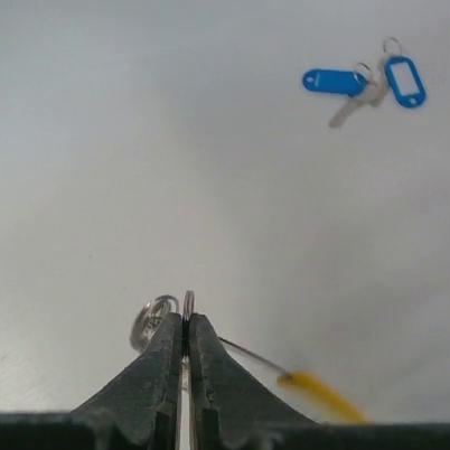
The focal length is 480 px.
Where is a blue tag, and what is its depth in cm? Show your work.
Location: (343, 83)
Opposite edges: (302, 77), (365, 86)
Size in the image = √((365 − 302)² + (86 − 77)²) = 64 px
True size ≈ 4.9 cm
Distance from the camera = focal length × true size ÷ size in the image = 480 × 4.9 ÷ 64 = 36.8 cm
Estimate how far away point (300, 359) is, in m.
0.305
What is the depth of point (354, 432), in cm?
3.3
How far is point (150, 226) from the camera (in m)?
0.353
